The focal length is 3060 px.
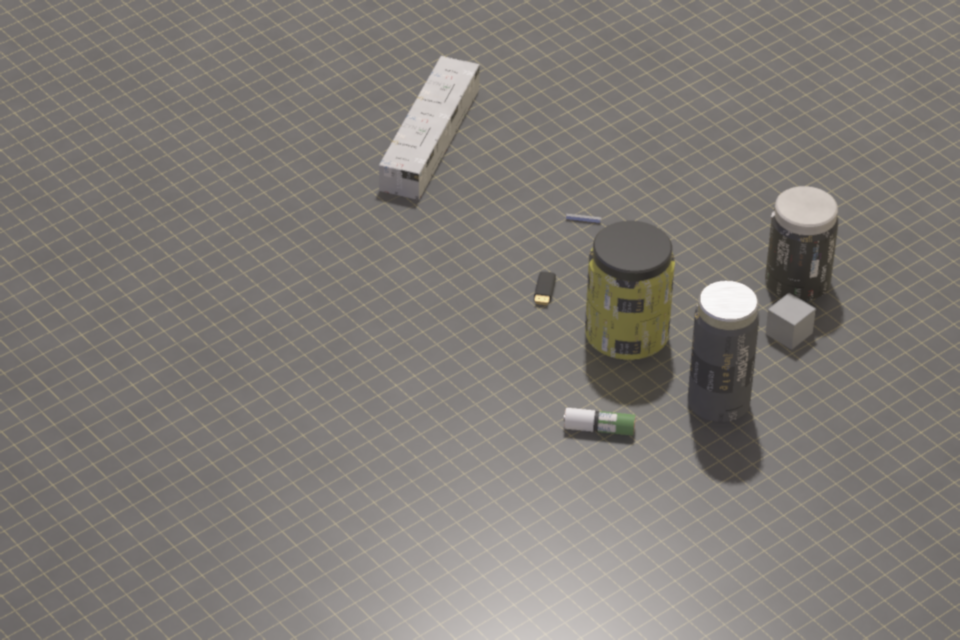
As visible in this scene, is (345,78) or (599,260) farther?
(345,78)

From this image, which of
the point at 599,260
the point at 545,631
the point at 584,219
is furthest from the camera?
the point at 584,219

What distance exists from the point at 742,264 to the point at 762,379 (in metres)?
0.18

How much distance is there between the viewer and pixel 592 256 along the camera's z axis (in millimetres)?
3100

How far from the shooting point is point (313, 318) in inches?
125.32

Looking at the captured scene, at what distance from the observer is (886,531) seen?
9.750ft

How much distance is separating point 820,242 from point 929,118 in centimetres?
36.0

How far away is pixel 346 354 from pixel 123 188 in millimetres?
361

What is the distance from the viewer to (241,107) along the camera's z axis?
3439mm

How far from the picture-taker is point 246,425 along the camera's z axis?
306.5 centimetres

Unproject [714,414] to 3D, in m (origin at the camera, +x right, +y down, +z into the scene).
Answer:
(0.235, 0.095, 3.065)

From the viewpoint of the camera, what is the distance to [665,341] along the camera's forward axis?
10.339ft

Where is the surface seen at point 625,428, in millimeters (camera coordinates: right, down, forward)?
(145, 108, 3051)

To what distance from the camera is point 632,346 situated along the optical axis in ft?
10.25

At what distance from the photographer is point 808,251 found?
3160 mm

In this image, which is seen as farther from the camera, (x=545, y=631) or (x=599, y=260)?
(x=599, y=260)

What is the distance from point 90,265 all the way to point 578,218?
0.53m
